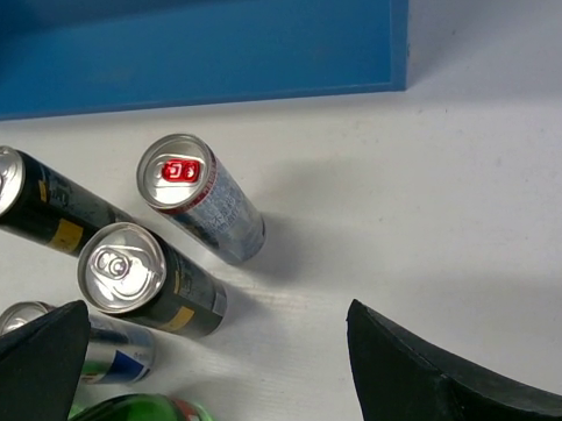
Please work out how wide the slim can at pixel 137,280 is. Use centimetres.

Roughly 4.9 centimetres

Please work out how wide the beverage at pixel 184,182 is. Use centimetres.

Roughly 4.8 centimetres

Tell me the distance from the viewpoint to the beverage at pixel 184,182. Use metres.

Roughly 0.279 metres

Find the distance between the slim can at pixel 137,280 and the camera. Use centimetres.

Roughly 25.4 centimetres

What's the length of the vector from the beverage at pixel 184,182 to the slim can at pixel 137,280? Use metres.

Roughly 0.068 metres

